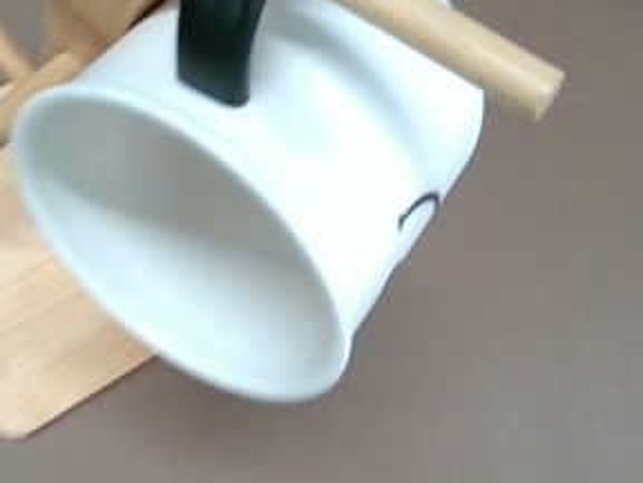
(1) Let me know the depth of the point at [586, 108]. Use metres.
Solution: 0.59 metres
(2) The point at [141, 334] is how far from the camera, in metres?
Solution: 0.24 metres
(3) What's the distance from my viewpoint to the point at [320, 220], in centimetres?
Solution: 18 centimetres
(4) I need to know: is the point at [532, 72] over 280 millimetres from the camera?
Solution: no
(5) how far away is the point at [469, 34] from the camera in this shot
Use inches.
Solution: 6 inches
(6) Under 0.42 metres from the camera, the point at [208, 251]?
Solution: yes
